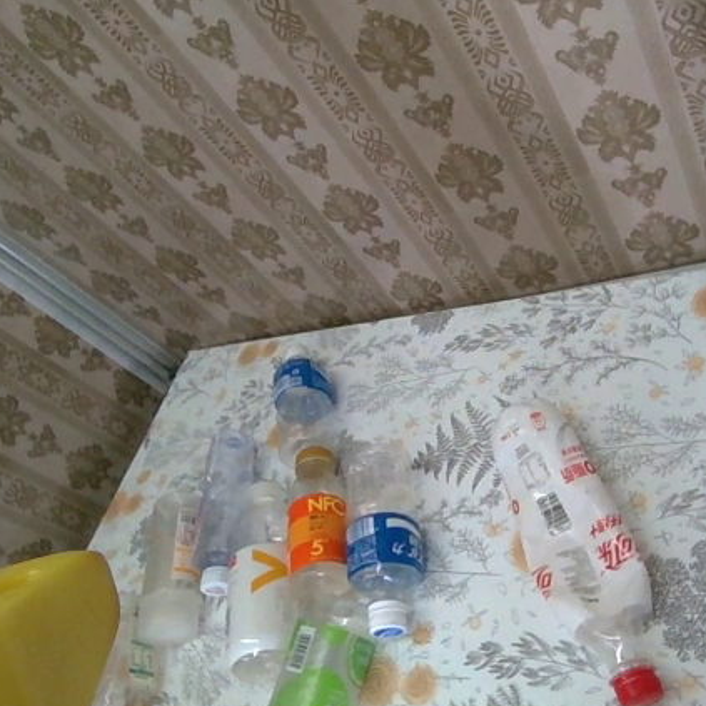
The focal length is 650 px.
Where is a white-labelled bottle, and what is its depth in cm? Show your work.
Pixel: (169, 606)
Edges: (169, 493), (169, 645)
Apparent span = 645 - 493 = 152 px
Real span: about 16.1 cm
Depth = focal length * real span / apparent span = 650 * 16.1 / 152 = 68.8 cm
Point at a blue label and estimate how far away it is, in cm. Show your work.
Pixel: (384, 538)
Edges: (348, 545), (421, 542)
Apparent span = sqrt((421 - 348)^2 + (545 - 542)^2) = 73 px
Real span: about 6.2 cm
Depth = focal length * real span / apparent span = 650 * 6.2 / 73 = 55.2 cm
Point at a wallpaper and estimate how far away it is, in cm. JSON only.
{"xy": [254, 134], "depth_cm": 62.7}
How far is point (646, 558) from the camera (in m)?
0.480
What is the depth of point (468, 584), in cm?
53.9
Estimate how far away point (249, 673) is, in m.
0.546
